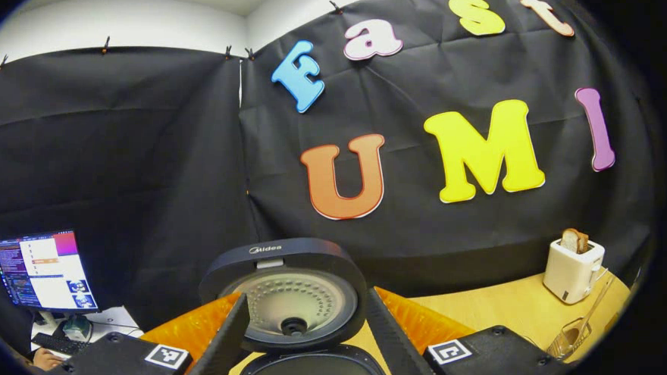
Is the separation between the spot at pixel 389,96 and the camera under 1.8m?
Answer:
yes
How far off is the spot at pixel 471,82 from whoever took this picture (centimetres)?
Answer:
57.3cm
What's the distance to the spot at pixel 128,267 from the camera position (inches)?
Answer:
24.3in
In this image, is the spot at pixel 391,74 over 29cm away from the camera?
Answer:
yes
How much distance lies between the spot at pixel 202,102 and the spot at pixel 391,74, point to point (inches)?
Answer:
31.2in
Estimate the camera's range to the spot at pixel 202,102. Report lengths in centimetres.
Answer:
89.3cm
